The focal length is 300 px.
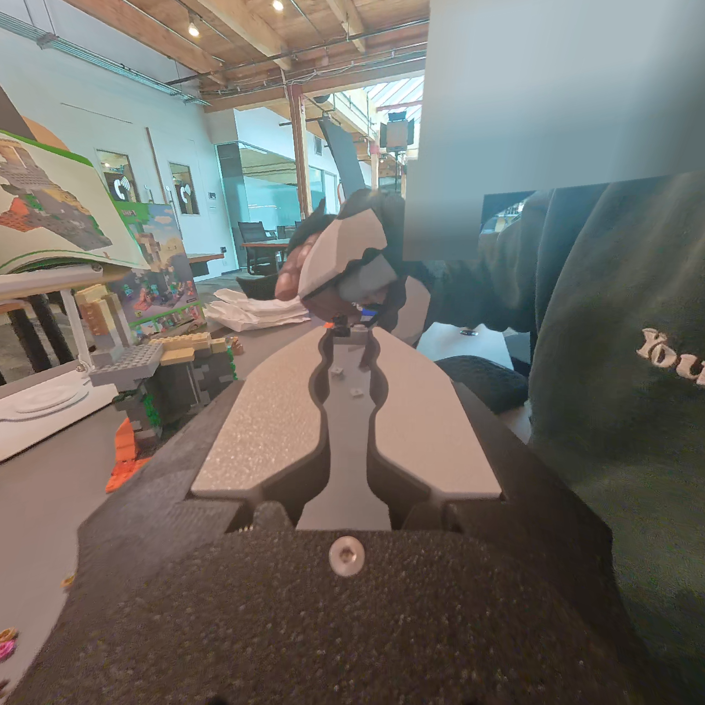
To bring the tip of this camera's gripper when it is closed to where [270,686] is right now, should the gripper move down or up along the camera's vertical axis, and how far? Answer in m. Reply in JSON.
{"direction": "down", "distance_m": 0.051}

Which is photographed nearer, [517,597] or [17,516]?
[517,597]

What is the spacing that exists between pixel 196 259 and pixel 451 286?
2.114 metres

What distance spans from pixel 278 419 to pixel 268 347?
51.4 cm

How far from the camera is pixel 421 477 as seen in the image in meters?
0.066

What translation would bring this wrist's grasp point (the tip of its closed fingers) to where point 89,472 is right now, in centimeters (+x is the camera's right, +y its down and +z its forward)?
(-25.8, 12.7, 14.7)

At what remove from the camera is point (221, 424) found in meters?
0.078

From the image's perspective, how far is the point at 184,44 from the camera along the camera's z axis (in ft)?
13.754

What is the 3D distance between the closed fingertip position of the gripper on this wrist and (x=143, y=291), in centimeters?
60.4

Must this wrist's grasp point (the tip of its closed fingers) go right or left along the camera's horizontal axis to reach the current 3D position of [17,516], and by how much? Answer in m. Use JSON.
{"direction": "left", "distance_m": 0.278}

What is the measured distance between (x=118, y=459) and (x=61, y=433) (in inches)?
4.93

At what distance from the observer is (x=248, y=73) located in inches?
185.39

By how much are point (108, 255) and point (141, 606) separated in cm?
51.9

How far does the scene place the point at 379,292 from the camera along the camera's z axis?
23.0cm

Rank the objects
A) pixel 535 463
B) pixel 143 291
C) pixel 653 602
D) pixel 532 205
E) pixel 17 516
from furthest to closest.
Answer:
1. pixel 143 291
2. pixel 532 205
3. pixel 17 516
4. pixel 653 602
5. pixel 535 463

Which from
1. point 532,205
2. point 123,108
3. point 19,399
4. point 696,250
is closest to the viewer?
point 696,250

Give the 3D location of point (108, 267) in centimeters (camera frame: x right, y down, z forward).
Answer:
(-35.8, -12.4, 43.4)

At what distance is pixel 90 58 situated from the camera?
357.6 cm

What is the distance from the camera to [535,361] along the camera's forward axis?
26.2cm

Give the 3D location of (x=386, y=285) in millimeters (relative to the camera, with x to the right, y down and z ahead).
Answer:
(26, -51, 226)

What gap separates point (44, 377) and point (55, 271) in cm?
23.2

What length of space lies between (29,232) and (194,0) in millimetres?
5304

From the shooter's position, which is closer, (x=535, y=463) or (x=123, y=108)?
(x=535, y=463)

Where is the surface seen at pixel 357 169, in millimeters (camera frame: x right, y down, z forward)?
(23, -793, 1282)

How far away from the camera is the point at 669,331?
6.70 inches

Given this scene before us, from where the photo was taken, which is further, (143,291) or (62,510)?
(143,291)

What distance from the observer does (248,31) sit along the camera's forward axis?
3.694 meters
